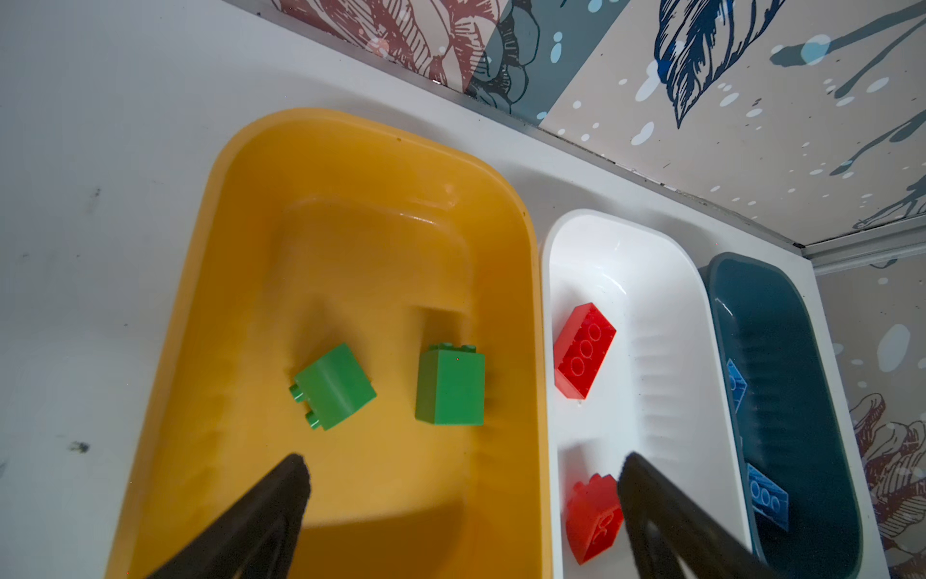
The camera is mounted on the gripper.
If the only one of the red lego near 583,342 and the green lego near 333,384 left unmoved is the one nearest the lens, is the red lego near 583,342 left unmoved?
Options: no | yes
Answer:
no
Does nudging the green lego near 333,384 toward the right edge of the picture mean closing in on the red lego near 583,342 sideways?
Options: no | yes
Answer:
yes
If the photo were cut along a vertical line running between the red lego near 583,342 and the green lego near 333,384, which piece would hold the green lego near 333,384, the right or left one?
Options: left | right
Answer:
left
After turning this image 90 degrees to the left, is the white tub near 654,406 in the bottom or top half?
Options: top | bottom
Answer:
top
